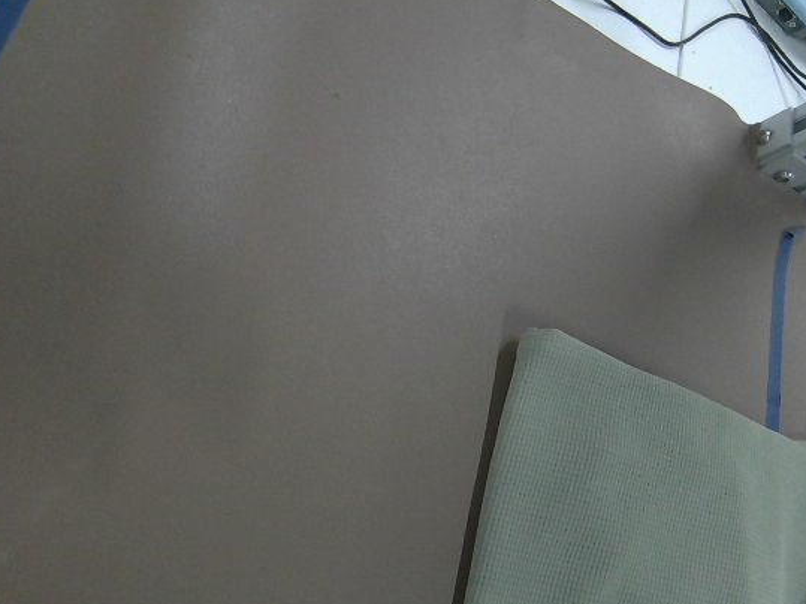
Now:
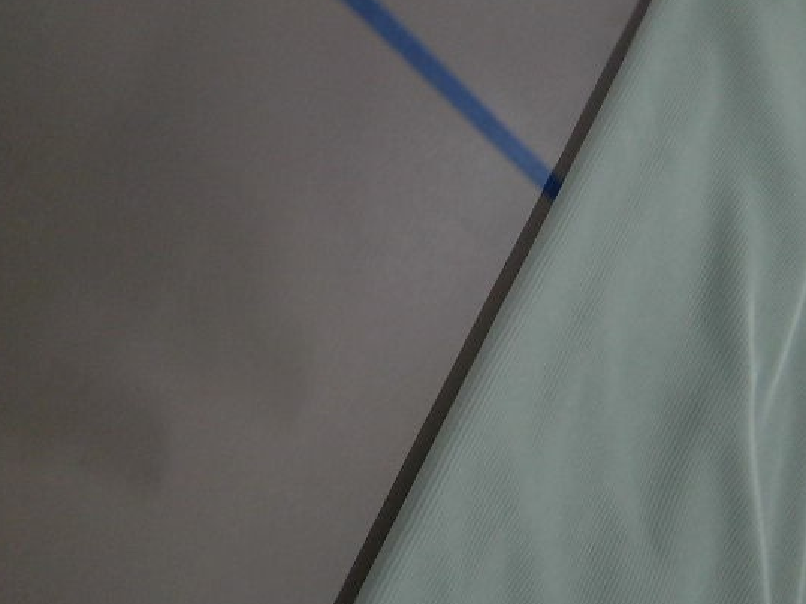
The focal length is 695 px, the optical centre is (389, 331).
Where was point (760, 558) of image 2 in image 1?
out of view
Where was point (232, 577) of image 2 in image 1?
out of view
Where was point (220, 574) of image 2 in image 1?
out of view
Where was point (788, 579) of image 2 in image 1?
out of view
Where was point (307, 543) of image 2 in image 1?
out of view
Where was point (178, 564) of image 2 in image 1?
out of view
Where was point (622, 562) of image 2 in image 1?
out of view
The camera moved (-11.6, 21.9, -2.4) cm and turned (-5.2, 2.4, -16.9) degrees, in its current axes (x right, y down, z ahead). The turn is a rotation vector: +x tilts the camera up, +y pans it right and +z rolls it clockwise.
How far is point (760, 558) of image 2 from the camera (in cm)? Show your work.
Match in image 1: out of view, so can't triangulate
Depth ≈ 34.5 cm
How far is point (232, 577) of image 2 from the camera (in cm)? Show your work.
Match in image 1: out of view, so can't triangulate
Depth ≈ 21.4 cm
